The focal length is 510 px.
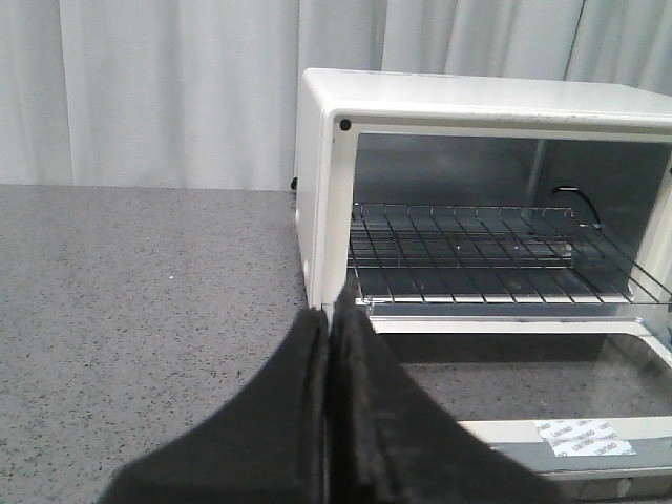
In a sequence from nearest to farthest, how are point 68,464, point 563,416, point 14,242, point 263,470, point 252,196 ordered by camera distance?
point 263,470 → point 68,464 → point 563,416 → point 14,242 → point 252,196

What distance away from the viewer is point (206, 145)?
2.473 ft

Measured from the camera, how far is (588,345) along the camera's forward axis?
46.2cm

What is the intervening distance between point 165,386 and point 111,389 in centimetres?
3.7

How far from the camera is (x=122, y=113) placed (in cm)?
71.8

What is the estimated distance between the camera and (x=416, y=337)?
0.455 metres

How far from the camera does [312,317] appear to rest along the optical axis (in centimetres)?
11.5

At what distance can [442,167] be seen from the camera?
0.616 meters

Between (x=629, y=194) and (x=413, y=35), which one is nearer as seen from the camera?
(x=629, y=194)

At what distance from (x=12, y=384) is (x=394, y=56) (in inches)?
22.27

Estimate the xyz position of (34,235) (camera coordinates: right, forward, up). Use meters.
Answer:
(-0.347, 0.596, -0.008)

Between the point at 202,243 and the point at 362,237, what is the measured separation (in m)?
0.188

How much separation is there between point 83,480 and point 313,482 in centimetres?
30.6

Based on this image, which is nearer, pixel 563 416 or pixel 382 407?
pixel 382 407

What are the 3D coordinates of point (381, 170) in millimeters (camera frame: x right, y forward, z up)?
(53, 611, 69)

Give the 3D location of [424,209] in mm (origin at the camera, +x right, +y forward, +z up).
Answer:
(107, 629, 24)

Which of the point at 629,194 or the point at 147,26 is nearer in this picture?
the point at 629,194

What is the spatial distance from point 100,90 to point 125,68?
0.153 feet

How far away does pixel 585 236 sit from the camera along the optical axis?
0.555 metres

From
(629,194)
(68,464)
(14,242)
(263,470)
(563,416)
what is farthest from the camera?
(14,242)

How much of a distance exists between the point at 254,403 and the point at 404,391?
24 mm

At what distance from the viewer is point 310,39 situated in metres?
0.690

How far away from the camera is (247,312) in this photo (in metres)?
0.476
